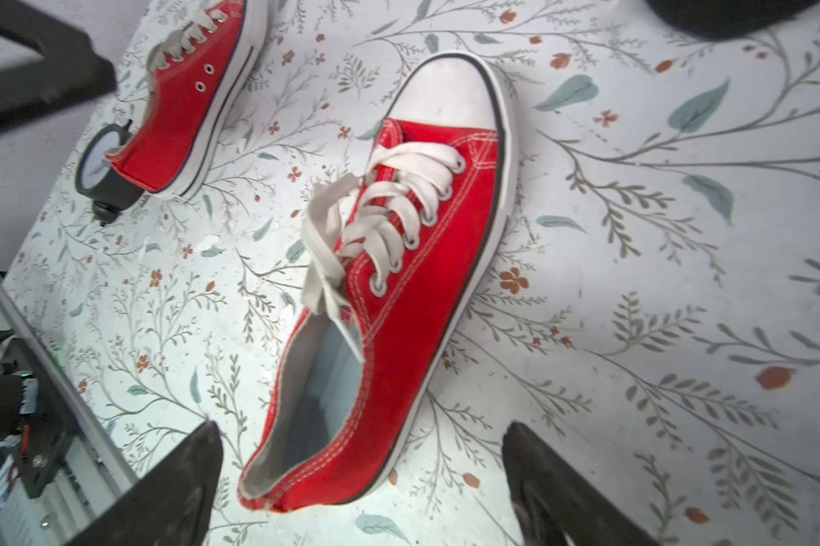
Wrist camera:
Printing this photo line by line beginning at the top, would the shoe at (397, 268) start printing later than the grey-blue insole at (333, 382)? No.
If the camera's near clipping plane were pushed steadily outward, which of the white shoelace at (180, 41) or the shoe at (397, 268) would get clipped first? The shoe.
If the wrist camera rolled 180 degrees about its lens axis, on which side of the white shoelace at (180, 41) would the shoe at (397, 268) appear, left or right? Left.
Comparing closeness to the camera, which of these claims is a mistake: the white shoelace at (180, 41) is nearer or the grey-blue insole at (333, 382) is nearer? The white shoelace is nearer.
Calling sorted(objects, key=lambda o: o.y) on pixel coordinates with y pointing down, which is first, the grey-blue insole at (333, 382) or the shoe at (397, 268)? The shoe.
Were the white shoelace at (180, 41) swapped with the grey-blue insole at (333, 382), would the white shoelace at (180, 41) move toward the left side of the frame? No.
